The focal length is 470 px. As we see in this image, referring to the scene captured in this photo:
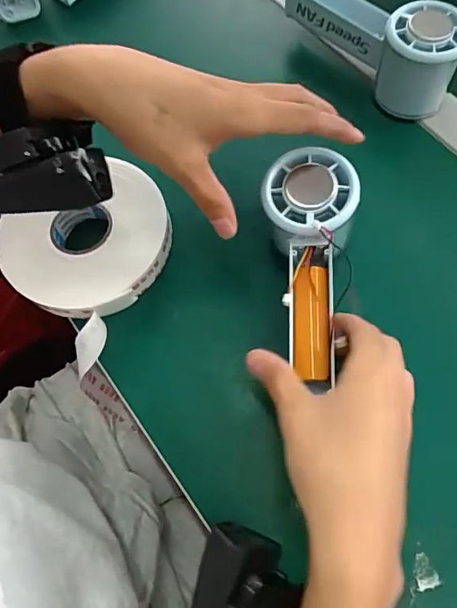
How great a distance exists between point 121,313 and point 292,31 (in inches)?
11.21

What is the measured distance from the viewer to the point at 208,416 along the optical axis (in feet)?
0.968

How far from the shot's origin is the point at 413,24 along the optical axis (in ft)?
1.056

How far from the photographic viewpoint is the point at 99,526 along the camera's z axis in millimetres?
336

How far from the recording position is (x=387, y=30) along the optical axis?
0.321 metres

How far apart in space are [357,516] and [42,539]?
0.603ft

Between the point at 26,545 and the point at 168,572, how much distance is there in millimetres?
199

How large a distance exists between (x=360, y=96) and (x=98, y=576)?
1.335ft

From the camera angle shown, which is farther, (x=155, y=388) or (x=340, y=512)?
(x=155, y=388)

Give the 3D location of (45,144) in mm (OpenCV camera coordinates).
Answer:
(-91, -80, 242)

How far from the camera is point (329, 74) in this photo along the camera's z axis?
0.406m

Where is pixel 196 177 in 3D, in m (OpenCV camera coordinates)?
(-0.017, -0.068, 0.255)

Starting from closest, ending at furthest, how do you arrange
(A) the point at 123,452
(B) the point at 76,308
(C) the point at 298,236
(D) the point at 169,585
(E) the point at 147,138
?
(E) the point at 147,138
(C) the point at 298,236
(B) the point at 76,308
(D) the point at 169,585
(A) the point at 123,452

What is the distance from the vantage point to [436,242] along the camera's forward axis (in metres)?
0.325

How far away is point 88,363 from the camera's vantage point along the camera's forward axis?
31.5cm

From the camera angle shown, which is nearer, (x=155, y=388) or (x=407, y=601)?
(x=407, y=601)

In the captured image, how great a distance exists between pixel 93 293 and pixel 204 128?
0.132m

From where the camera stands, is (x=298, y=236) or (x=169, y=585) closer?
(x=298, y=236)

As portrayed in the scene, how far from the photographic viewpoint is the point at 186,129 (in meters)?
0.241

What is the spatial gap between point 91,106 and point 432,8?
25.3 centimetres

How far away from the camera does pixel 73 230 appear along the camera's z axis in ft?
1.169

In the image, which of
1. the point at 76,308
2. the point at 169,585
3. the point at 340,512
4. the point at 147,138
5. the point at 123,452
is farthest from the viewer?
the point at 123,452

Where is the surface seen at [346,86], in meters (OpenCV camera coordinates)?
(0.102, -0.186, 0.398)
